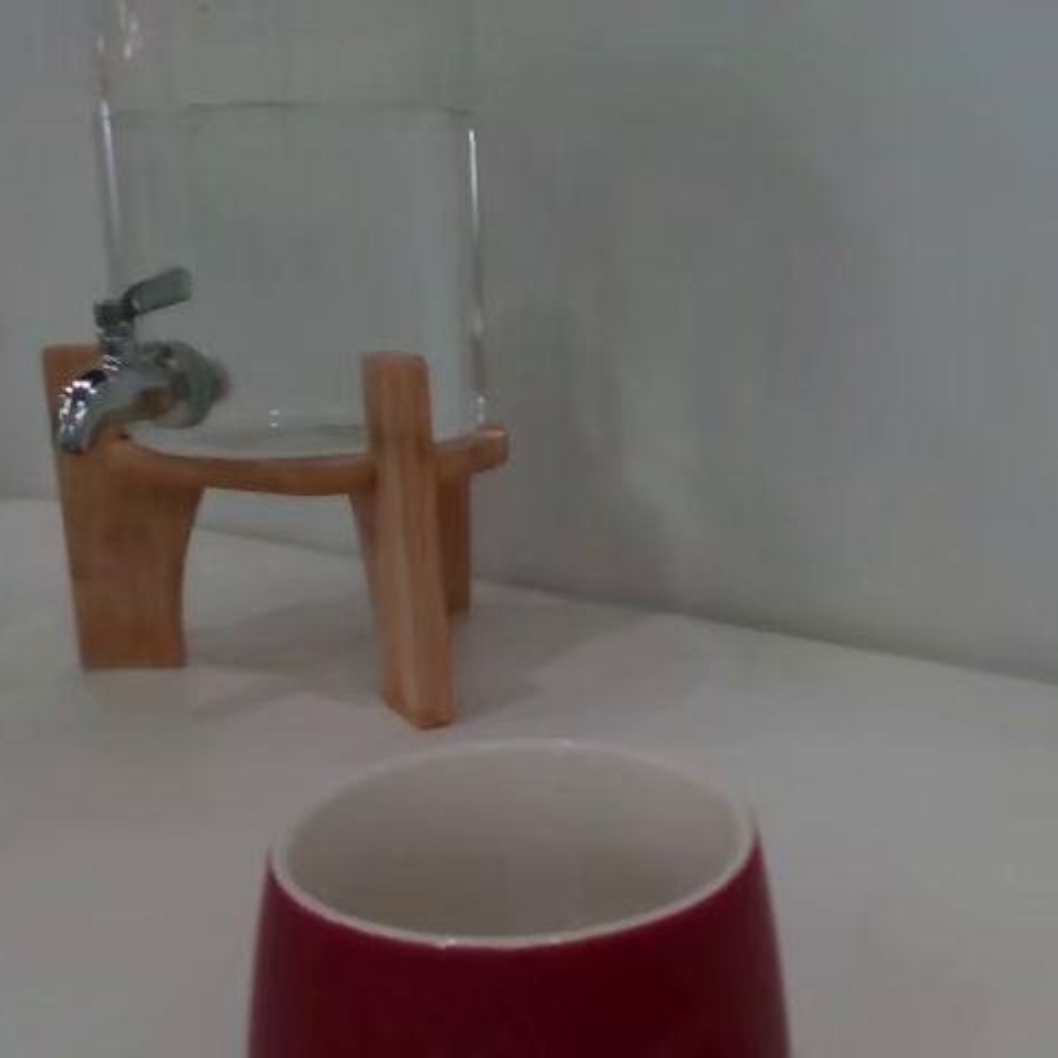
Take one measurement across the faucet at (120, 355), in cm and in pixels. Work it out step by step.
Physical span: about 4.4 cm
Opposite edges: (100, 302), (144, 419)
Span in the image = sqrt((144 - 100)^2 + (419 - 302)^2) = 125 px
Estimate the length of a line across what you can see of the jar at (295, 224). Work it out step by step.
Physical span: about 14.3 cm
Opposite edges: (106, 232), (476, 218)
Span in the image = sqrt((476 - 106)^2 + (232 - 218)^2) = 370 px
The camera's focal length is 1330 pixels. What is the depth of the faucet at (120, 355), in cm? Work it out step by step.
Depth = focal length * physical span / span in the image = 1330 * 4.4 / 125 = 46.8 cm
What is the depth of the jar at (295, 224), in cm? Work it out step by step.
Depth = focal length * physical span / span in the image = 1330 * 14.3 / 370 = 51.4 cm
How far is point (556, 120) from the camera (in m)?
0.649
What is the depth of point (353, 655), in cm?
60.9
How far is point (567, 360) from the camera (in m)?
0.680
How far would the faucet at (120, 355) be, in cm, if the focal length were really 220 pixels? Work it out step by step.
Depth = focal length * physical span / span in the image = 220 * 4.4 / 125 = 7.7 cm
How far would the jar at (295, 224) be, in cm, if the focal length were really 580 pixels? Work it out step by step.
Depth = focal length * physical span / span in the image = 580 * 14.3 / 370 = 22.4 cm
